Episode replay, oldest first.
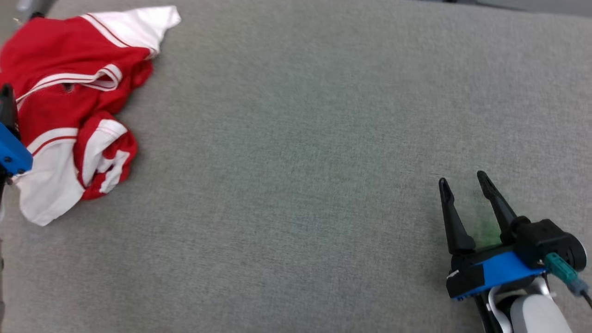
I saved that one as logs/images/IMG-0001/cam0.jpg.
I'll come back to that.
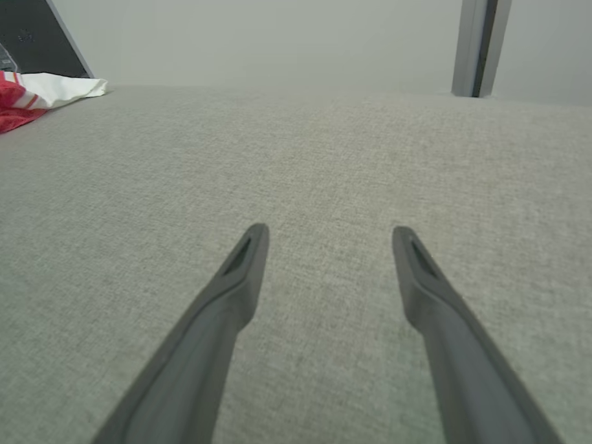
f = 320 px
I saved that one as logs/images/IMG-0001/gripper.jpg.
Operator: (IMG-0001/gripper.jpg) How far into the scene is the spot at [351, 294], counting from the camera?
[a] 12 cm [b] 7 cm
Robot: a
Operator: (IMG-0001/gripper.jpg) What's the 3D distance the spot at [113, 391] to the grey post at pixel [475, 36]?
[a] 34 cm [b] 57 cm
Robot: b
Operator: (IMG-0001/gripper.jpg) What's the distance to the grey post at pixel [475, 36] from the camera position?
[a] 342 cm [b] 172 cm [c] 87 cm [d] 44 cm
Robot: d
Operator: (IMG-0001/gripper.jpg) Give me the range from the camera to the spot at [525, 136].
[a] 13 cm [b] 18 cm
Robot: b
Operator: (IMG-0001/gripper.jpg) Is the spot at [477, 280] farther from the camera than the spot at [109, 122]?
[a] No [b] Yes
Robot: a
